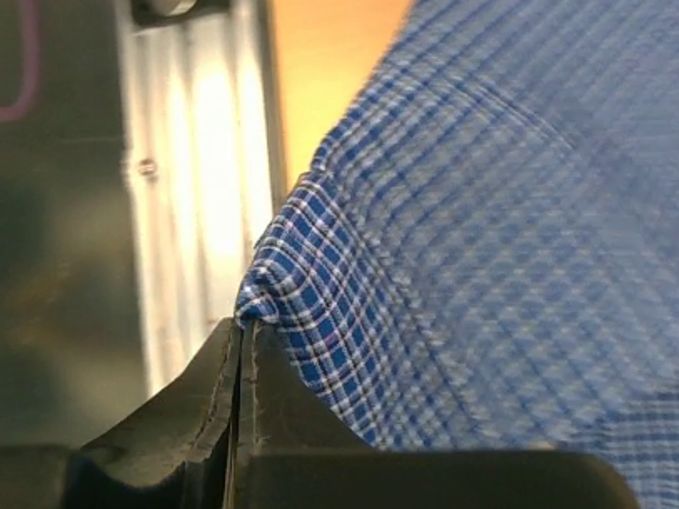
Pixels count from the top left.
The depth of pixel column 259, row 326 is 13.1 centimeters.
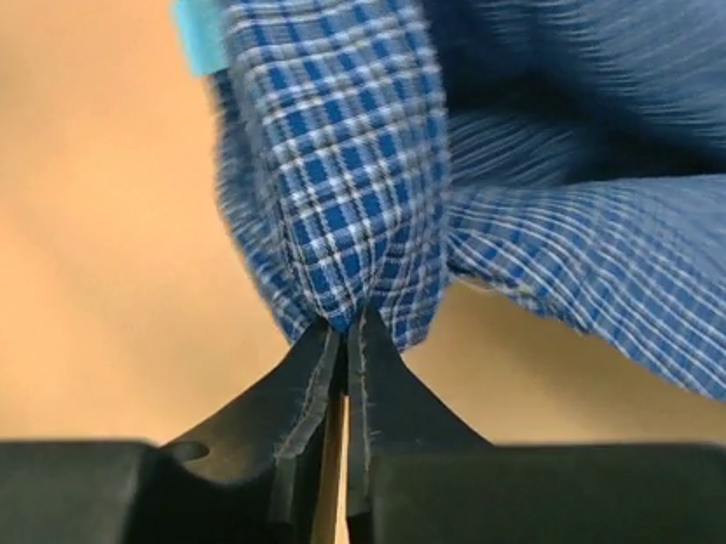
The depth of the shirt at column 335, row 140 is 13.1 centimeters.
